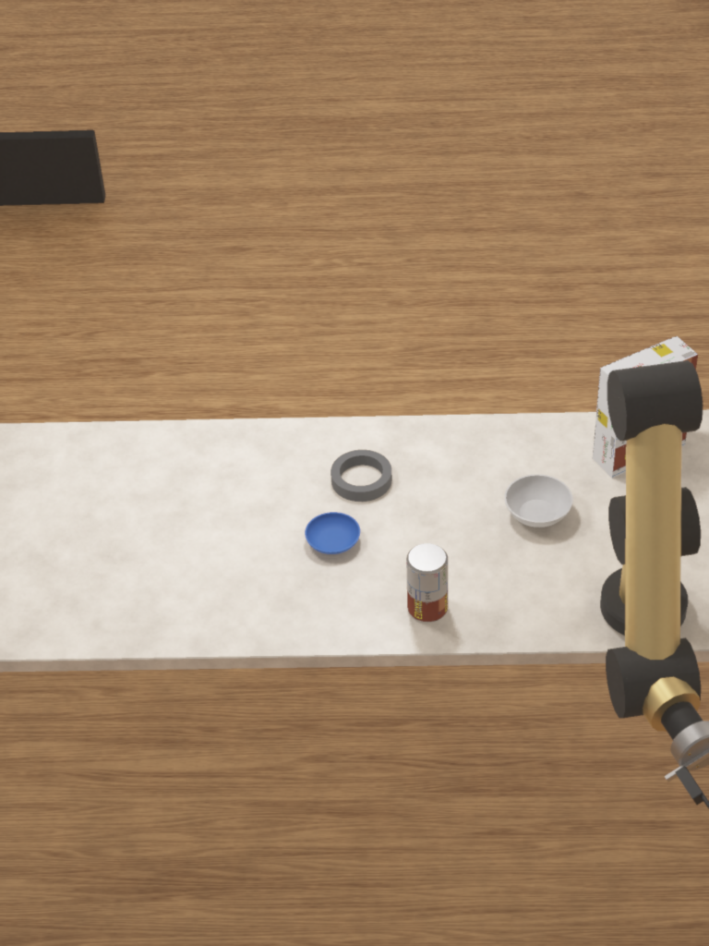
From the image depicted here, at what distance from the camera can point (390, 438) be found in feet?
9.500

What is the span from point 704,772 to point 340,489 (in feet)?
3.104

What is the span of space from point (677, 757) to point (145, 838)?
1.185 meters

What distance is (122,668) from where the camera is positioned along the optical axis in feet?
8.416

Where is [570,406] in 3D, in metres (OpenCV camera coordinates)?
(0.523, -0.162, 3.871)

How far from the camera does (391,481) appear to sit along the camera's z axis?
2.811m

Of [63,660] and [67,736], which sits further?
[67,736]

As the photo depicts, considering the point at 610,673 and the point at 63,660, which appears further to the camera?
the point at 63,660

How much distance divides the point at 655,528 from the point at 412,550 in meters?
0.403

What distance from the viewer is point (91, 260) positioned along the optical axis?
14.338ft

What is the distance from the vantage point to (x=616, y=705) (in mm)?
2382

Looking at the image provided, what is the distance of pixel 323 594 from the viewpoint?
2.631m

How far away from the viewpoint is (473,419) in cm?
292.3

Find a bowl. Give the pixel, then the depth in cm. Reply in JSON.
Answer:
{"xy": [538, 500], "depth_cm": 276.3}

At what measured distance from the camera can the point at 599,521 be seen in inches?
107.35

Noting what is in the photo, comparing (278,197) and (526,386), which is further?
(278,197)

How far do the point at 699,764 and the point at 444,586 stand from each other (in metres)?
0.489

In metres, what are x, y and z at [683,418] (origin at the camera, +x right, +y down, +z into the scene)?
(0.476, -0.078, 2.319)
